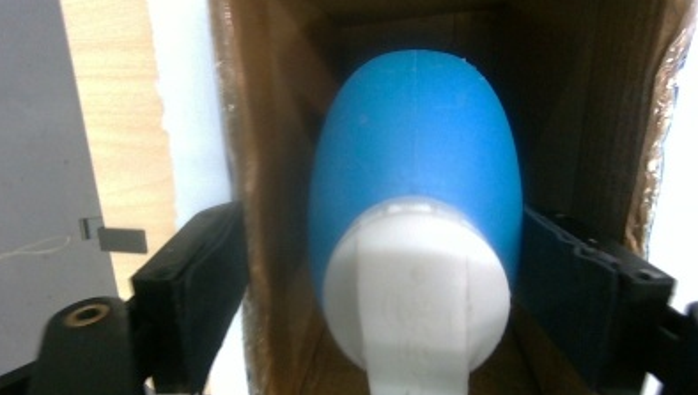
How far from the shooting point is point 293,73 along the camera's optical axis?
0.138 meters

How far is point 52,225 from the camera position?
3.641ft

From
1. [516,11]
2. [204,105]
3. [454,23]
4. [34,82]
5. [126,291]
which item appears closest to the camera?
[516,11]

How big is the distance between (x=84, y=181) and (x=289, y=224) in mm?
1181

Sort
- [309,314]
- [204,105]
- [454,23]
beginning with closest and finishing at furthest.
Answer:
[309,314], [454,23], [204,105]

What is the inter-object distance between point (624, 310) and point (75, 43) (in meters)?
0.370

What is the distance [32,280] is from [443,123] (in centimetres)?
150.7

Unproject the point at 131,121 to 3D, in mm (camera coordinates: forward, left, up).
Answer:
(297, 170, 60)

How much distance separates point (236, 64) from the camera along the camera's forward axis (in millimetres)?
95

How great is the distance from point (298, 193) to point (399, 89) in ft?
0.235

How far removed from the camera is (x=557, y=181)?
12.7cm

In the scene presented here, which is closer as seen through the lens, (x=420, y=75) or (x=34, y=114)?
(x=420, y=75)

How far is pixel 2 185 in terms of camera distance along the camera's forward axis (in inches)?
43.51

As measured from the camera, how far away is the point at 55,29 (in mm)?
978

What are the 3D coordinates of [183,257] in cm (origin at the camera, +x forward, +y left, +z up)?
(7.0, 3.0, -1.1)

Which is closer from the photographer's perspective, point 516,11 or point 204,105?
point 516,11

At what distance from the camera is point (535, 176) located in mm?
147

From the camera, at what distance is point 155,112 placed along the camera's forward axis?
0.290 meters

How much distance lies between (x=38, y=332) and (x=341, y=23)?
59.16 inches

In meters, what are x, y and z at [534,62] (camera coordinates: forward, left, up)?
(0.161, -0.077, 0.056)

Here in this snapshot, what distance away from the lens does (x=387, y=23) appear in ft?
0.799

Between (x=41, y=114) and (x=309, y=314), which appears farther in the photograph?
(x=41, y=114)

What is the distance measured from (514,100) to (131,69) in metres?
0.268
